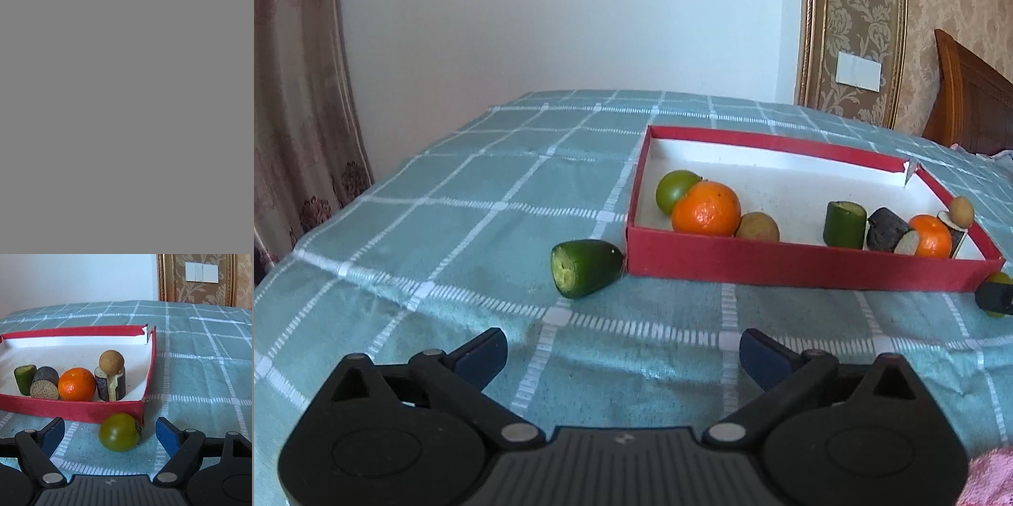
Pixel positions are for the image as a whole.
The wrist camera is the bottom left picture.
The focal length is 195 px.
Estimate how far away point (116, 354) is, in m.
0.20
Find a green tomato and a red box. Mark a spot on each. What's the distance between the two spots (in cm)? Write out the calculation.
Green tomato: pixel (119, 431), depth ≈ 15.1 cm
Red box: pixel (50, 410), depth ≈ 19.5 cm
Gap in the image plane ≈ 7.1 cm
Depth gap = 19.5 - 15.1 = 4.4 cm
Distance = √(gap in the image plane² + depth gap²) = √(7.1² + 4.4²) = 8.4 cm
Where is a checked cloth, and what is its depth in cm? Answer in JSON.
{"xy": [229, 383], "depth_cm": 22.7}
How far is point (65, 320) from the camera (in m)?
0.51
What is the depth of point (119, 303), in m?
0.62
